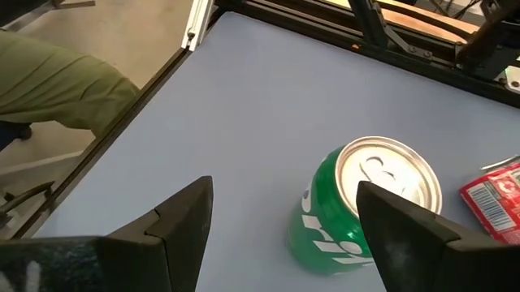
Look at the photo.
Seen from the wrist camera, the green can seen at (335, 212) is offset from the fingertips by 2.6 cm to the right.
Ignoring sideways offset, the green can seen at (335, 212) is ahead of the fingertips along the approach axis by 1.6 cm.
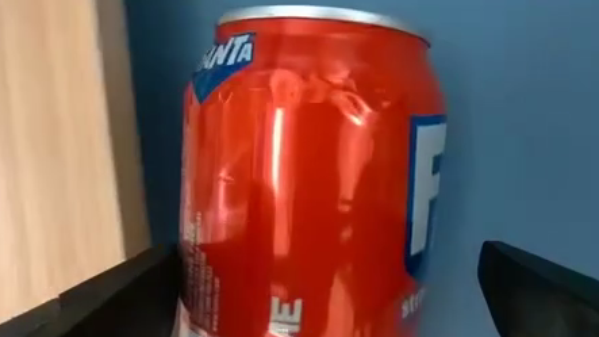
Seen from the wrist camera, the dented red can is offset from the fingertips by 0.7 cm to the left.
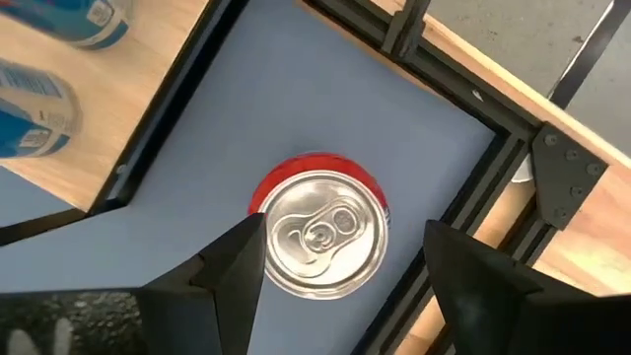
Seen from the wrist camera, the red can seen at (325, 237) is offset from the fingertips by 0.7 cm to the left.
